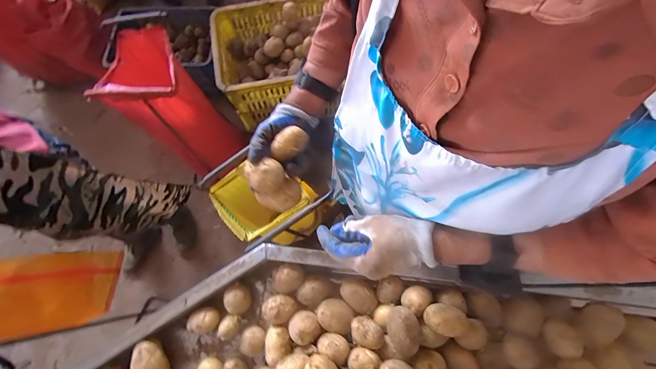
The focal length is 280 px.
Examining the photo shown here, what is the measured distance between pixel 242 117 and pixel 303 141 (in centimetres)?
70.4

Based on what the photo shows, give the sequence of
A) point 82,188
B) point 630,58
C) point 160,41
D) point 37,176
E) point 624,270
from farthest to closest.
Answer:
point 160,41 > point 82,188 > point 37,176 > point 624,270 > point 630,58

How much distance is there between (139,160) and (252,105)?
1.14m

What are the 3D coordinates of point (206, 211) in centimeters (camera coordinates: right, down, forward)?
(-62.5, 14.0, 141.9)

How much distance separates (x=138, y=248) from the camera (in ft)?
4.60

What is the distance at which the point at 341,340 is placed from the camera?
0.45 metres

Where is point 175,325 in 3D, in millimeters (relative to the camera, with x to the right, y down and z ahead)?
(-291, 269, 528)

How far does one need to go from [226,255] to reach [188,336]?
890 mm

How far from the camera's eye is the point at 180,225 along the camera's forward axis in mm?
1342

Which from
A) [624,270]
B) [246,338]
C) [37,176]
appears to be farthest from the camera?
[37,176]

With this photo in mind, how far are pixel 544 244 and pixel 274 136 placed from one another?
1.262 ft

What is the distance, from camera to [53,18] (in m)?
1.61

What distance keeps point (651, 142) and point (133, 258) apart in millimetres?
1725

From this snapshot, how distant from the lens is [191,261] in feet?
4.29

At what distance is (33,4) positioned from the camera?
157.4 centimetres

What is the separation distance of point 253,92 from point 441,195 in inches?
32.43

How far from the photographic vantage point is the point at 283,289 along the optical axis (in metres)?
0.49

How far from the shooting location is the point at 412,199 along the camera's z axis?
320 mm

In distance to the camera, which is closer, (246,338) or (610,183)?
(610,183)

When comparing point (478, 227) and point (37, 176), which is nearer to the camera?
point (478, 227)

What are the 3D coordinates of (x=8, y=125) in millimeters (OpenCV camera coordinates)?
(-697, -128, 602)

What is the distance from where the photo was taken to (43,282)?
0.80m

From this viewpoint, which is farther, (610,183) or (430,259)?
(430,259)
